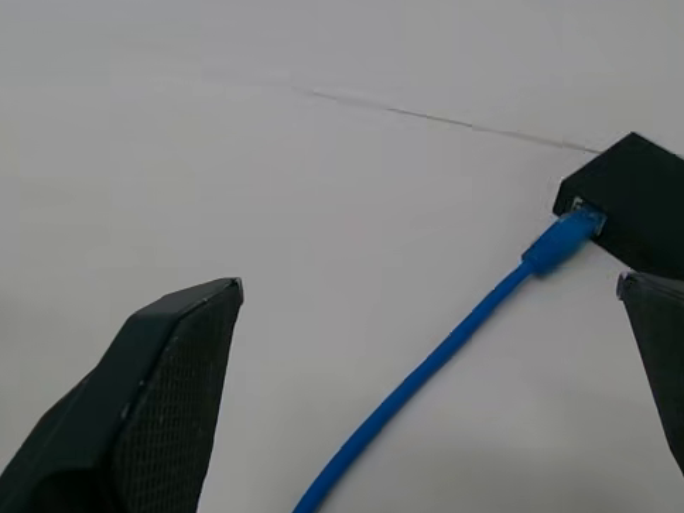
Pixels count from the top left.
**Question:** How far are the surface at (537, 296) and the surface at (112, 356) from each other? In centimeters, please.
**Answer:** Measured point to point, the surface at (537, 296) and the surface at (112, 356) are 15.5 centimeters apart.

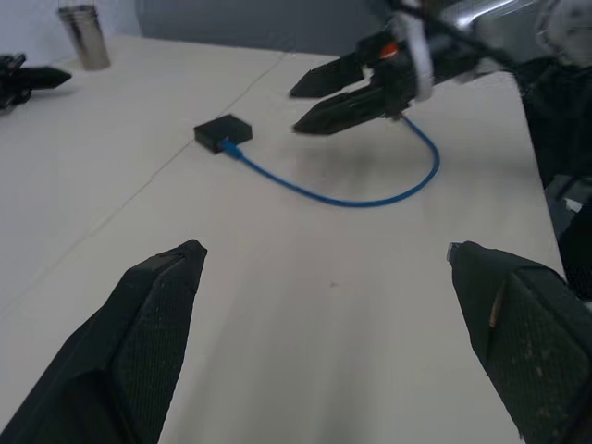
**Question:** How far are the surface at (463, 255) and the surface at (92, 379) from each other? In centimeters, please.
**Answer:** Measured point to point, the surface at (463, 255) and the surface at (92, 379) are 8.5 centimeters apart.

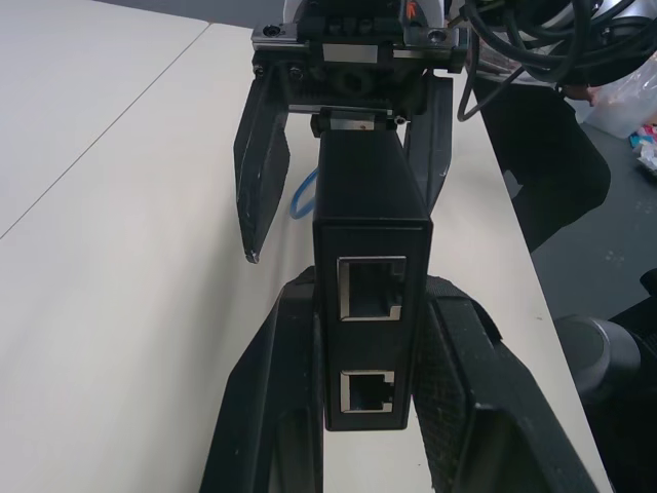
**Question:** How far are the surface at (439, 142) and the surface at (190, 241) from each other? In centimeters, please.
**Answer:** Measured point to point, the surface at (439, 142) and the surface at (190, 241) are 20.0 centimeters apart.

